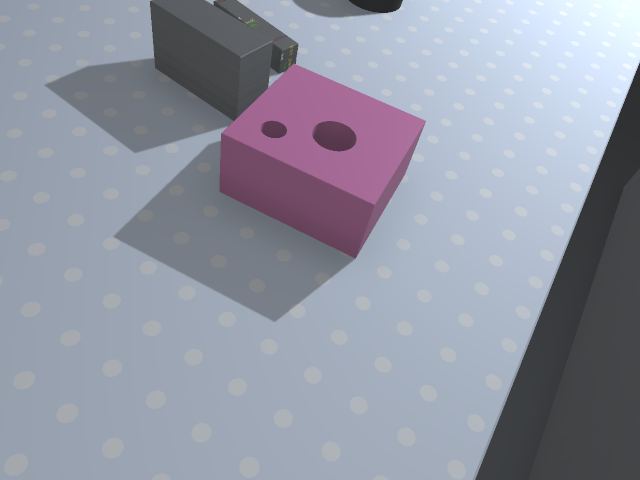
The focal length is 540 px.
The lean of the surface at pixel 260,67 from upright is 0 deg.
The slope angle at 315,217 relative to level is 90 deg.
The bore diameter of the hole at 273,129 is 0.021m.
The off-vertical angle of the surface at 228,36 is 90 deg.
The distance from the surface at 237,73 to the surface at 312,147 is 0.118m.
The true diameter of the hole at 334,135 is 0.036m.
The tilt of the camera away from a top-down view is 40 deg.
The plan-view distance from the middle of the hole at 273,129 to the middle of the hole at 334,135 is 0.049m.
